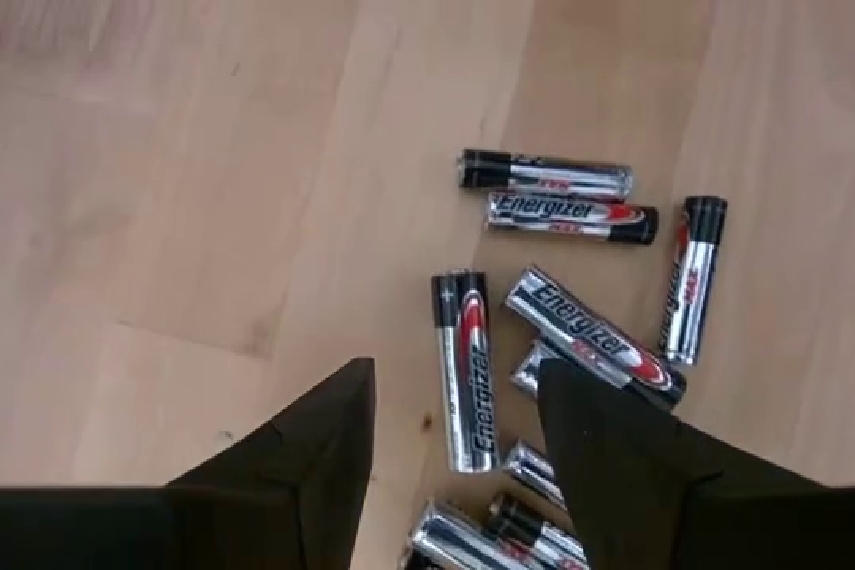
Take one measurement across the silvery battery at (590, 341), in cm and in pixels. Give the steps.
Real size ≈ 4.8 cm
Endpoints: (515, 285), (674, 403)
Apparent size = √((674 − 515)² + (403 − 285)²) = 198 px
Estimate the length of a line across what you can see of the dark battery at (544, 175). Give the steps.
Real size ≈ 4.4 cm
Endpoints: (457, 167), (632, 183)
Apparent size = √((632 − 457)² + (183 − 167)²) = 176 px
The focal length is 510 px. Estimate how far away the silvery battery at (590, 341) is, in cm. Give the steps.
Depth = focal length × real size ÷ apparent size = 510 × 4.8 ÷ 198 = 12.4 cm
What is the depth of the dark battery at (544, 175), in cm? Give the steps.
Depth = focal length × real size ÷ apparent size = 510 × 4.4 ÷ 176 = 12.8 cm
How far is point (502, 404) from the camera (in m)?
0.135
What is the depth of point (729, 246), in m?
0.133
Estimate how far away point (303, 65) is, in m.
0.137
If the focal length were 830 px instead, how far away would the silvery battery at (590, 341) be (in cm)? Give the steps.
Depth = focal length × real size ÷ apparent size = 830 × 4.8 ÷ 198 = 20.1 cm
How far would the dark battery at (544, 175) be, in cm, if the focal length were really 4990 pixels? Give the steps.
Depth = focal length × real size ÷ apparent size = 4990 × 4.4 ÷ 176 = 124.8 cm
